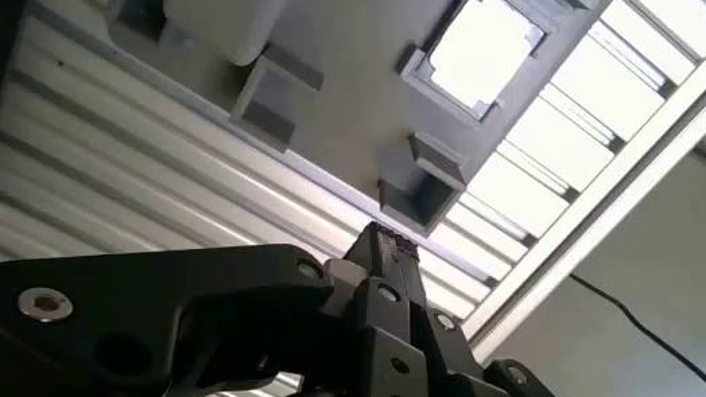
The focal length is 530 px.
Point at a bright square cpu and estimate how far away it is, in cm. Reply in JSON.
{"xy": [481, 51], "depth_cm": 27.5}
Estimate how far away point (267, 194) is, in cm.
33.9
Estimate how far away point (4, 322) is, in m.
0.065
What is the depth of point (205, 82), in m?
0.297
